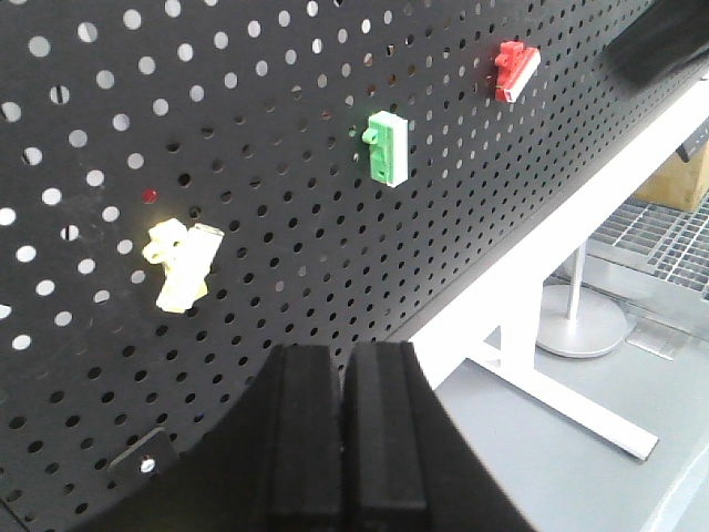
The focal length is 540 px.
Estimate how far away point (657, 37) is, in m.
0.187
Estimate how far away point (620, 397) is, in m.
1.326
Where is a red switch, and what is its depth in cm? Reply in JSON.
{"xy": [517, 61], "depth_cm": 34.9}
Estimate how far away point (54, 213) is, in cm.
19.9
